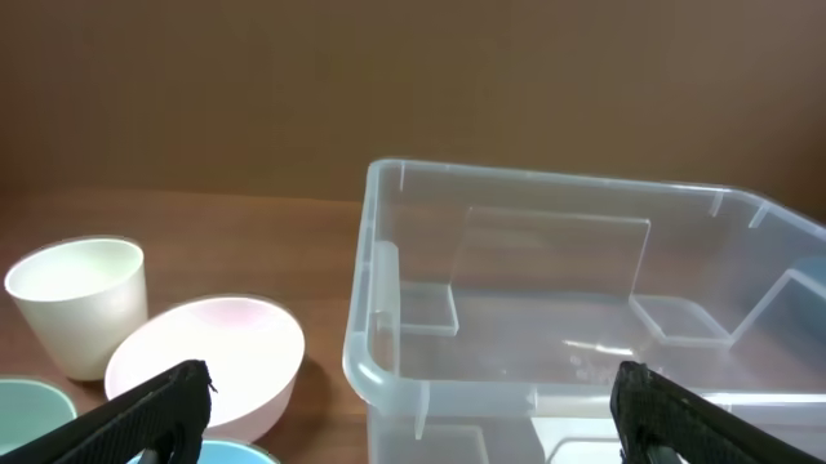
fingertips → the container at column 540, row 276: 0.37 metres.
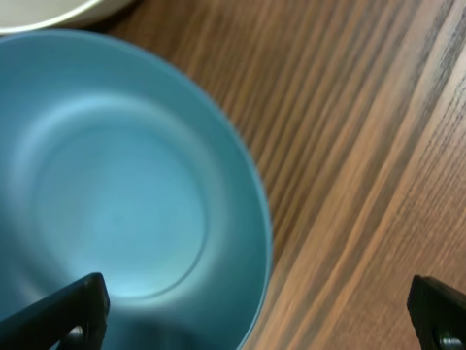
fingertips → the blue bowl at column 110, row 189: 0.15 metres.
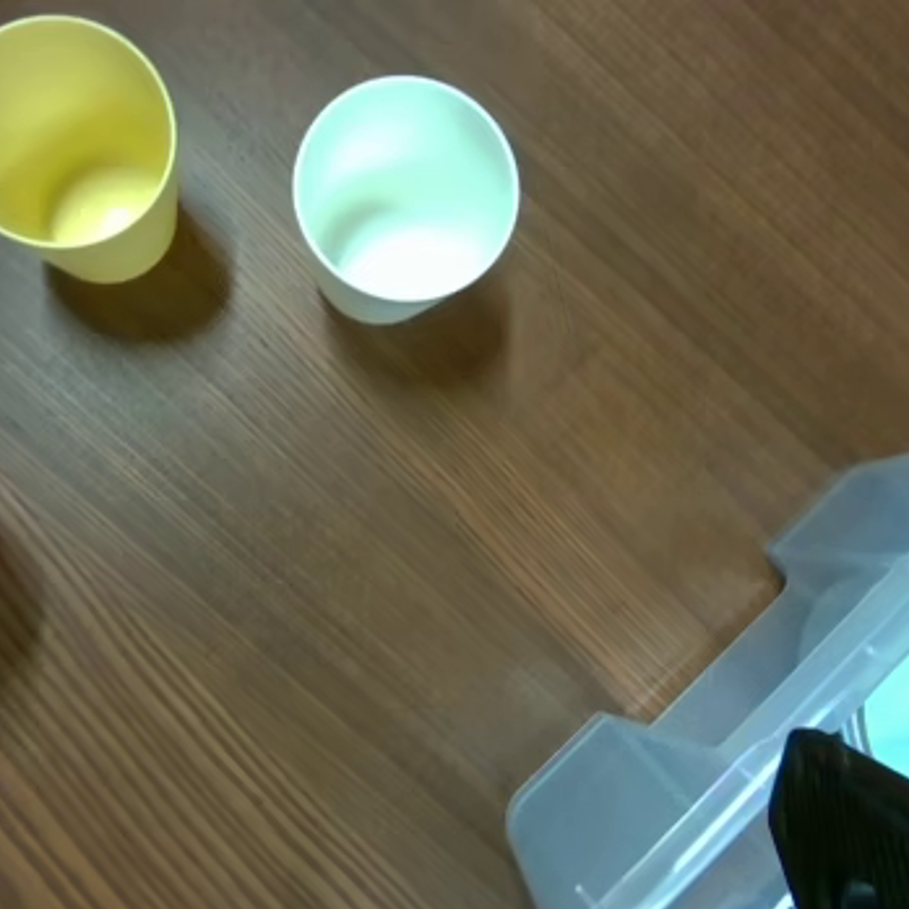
fingertips → the yellow cup at column 55, row 115: 0.30 metres.
